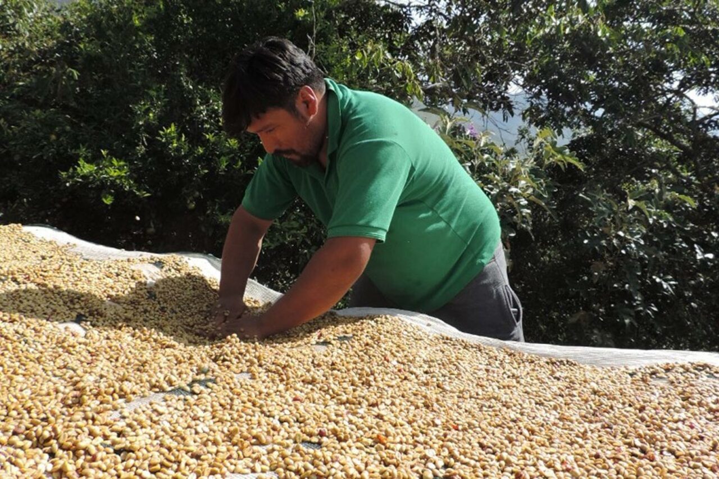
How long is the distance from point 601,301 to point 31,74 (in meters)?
4.77

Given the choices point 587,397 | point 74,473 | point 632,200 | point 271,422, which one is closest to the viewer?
point 74,473

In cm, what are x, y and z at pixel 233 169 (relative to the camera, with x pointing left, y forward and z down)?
(86, 404, -48)

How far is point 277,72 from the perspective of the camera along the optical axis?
6.77 ft

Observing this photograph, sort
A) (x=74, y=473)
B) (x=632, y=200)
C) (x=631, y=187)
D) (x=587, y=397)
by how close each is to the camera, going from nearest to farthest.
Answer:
(x=74, y=473), (x=587, y=397), (x=632, y=200), (x=631, y=187)

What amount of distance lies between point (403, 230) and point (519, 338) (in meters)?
0.88

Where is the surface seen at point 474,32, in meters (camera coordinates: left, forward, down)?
(-0.96, 4.90, -1.72)

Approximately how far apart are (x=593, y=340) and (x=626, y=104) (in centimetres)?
231

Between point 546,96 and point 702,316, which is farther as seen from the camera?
point 546,96

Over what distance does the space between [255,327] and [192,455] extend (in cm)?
83

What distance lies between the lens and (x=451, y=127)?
13.7 feet

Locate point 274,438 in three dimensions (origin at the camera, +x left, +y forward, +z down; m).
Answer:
(0.22, 1.50, 0.50)

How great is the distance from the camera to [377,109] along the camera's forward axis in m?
2.21

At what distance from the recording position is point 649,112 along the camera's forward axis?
5312mm

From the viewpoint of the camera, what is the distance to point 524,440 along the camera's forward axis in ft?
5.26

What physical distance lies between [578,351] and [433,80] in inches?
112

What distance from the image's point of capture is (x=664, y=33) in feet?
16.4

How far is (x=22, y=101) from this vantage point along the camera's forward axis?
459 cm

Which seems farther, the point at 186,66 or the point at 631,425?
the point at 186,66

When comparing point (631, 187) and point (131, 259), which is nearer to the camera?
point (131, 259)

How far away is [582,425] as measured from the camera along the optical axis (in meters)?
1.72

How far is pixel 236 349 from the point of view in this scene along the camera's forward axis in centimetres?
205

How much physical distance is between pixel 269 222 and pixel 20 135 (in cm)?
246
